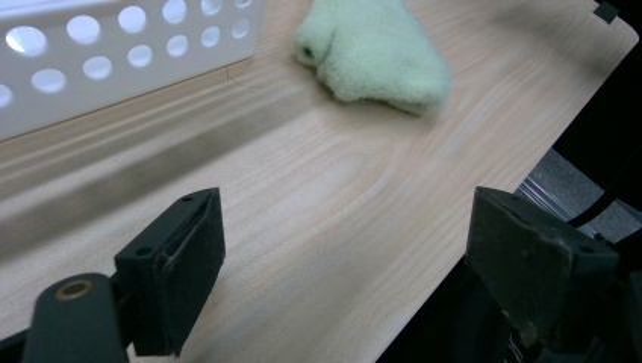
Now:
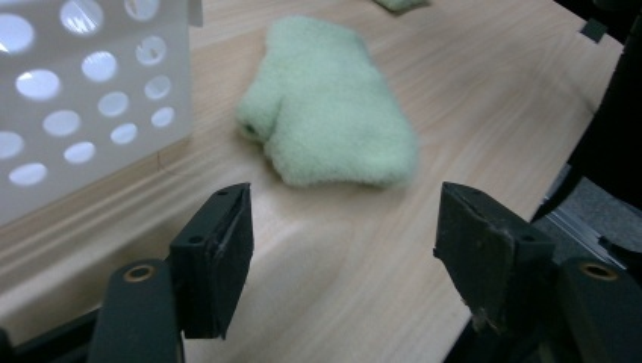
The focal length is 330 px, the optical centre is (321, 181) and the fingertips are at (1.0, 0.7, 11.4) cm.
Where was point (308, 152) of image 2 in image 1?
[361, 68]
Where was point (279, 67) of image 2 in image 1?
[330, 5]
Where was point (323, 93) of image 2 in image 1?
[371, 26]
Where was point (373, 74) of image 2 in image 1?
[411, 19]
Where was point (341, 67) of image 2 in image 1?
[384, 9]
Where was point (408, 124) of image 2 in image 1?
[441, 61]
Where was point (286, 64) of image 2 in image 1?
[337, 3]
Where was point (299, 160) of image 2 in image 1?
[353, 75]
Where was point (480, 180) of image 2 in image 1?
[499, 122]
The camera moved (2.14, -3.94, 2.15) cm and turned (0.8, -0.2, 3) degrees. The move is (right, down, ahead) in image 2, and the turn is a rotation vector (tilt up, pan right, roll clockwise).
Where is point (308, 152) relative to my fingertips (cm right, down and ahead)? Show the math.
Match in image 1: (361, 68)
Lens distortion: small
Without the rotation = (361, 68) rotated by (-0.8, 0.2, -3) degrees = (356, 71)
Disparity in y = 71 − 152 = -81 px
Pixels from centre = 71 − 181 = -110 px
Depth = (focal length × move down − pixels from centre × move ahead) / disparity = (330 × (-3.94) − (-110) × 2.15) / (-81) = (-1300.2 − (-236.5)) / (-81) = -1063.7 / (-81) = 13.1 cm
Right of the camera = (x − centre x) × depth / focal length = (308 − 321) × 13.1 / 330 = -0.5 cm
Down from the camera = (y − centre y) × depth / focal length = (152 − 181) × 13.1 / 330 = -1.2 cm
Offset = (right, down, depth) − fingertips = (-0.5, -1.2, 13.1) − (1.0, 0.7, 11.4) = (-1.5, -1.9, 1.7) cm
Between the fingers? no
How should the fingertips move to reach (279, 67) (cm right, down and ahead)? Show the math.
Match in image 1: (330, 5)
Lens distortion: small
Without the rotation = (330, 5) rotated by (-0.8, 0.2, -3) degrees = (322, 11)
Disparity in y = 11 − 67 = -56 px
Pixels from centre = 11 − 181 = -170 px
Depth = (focal length × move down − pixels from centre × move ahead) / disparity = (330 × (-3.94) − (-170) × 2.15) / (-56) = (-1300.2 − (-365.5)) / (-56) = -934.7 / (-56) = 16.7 cm
Right of the camera = (x − centre x) × depth / focal length = (279 − 321) × 16.7 / 330 = -2.1 cm
Down from the camera = (y − centre y) × depth / focal length = (67 − 181) × 16.7 / 330 = -5.8 cm
Offset = (right, down, depth) − fingertips = (-2.1, -5.8, 16.7) − (1.0, 0.7, 11.4) = (-3.1, -6.5, 5.3) cm
Between the fingers? no
